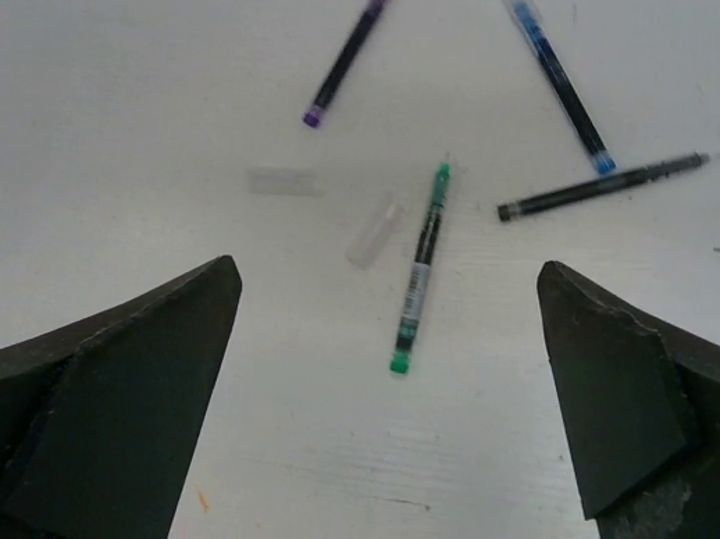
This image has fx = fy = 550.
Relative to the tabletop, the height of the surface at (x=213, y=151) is 0.00 m.
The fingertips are 0.15 m off the tabletop.
